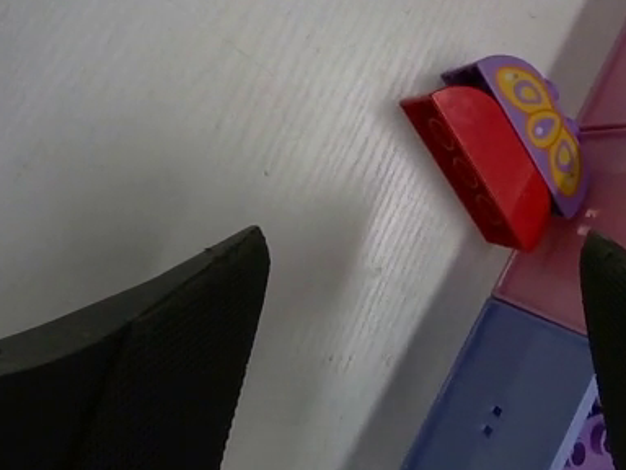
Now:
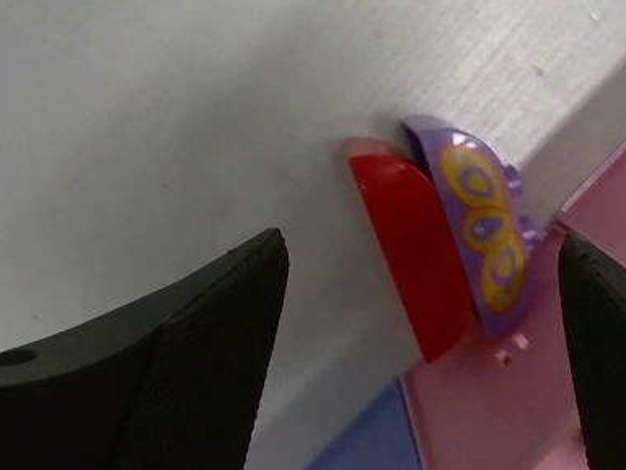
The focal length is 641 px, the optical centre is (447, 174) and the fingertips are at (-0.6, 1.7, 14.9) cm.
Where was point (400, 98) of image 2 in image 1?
[435, 57]
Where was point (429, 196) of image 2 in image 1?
[495, 111]
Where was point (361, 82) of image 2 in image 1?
[402, 51]
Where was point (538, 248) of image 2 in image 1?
[582, 140]
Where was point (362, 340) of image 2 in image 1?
[455, 268]
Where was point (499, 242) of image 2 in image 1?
[555, 137]
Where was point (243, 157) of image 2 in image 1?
[324, 133]
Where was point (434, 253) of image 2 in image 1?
[510, 157]
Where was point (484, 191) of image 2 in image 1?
[535, 99]
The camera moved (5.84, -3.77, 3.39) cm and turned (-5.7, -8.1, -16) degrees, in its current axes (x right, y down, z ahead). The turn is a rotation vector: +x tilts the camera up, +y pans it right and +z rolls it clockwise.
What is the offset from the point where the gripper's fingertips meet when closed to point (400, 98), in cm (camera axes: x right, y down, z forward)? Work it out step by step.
Same point in image 1: (435, 57)
Lens distortion: small
With the camera's turn undone = (435, 57) rotated by (5.7, 8.1, 16) degrees = (569, 3)
Parallax in x = 569 - 400 = 169 px
Pixels from centre = 569 - 447 = 122 px
Depth = (focal length × move right - pixels from centre × move ahead) / parallax = (641 × 5.84 - 122 × 3.39) / 169 = (3743.44 - 413.58) / 169 = 3329.86 / 169 = 19.7 cm
Right of the camera = (x - centre x) × depth / focal length = (400 - 447) × 19.7 / 641 = -1.4 cm
Down from the camera = (y - centre y) × depth / focal length = (98 - 174) × 19.7 / 641 = -2.3 cm
Offset = (right, down, depth) - fingertips = (-1.4, -2.3, 19.7) - (-0.6, 1.7, 14.9) = (-0.8, -4.0, 4.8) cm
Between the fingers? no
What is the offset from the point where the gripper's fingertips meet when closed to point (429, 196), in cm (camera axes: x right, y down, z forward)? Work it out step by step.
Same point in image 1: (495, 111)
Lens distortion: small
With the camera's turn undone = (495, 111) rotated by (5.7, 8.1, 16) degrees = (613, 74)
Parallax in x = 613 - 429 = 184 px
Pixels from centre = 613 - 447 = 166 px
Depth = (focal length × move right - pixels from centre × move ahead) / parallax = (641 × 5.84 - 166 × 3.39) / 184 = (3743.44 - 562.74) / 184 = 3180.7 / 184 = 17.3 cm
Right of the camera = (x - centre x) × depth / focal length = (429 - 447) × 17.3 / 641 = -0.5 cm
Down from the camera = (y - centre y) × depth / focal length = (196 - 174) × 17.3 / 641 = 0.6 cm
Offset = (right, down, depth) - fingertips = (-0.5, 0.6, 17.3) - (-0.6, 1.7, 14.9) = (0.1, -1.1, 2.4) cm
Between the fingers? no
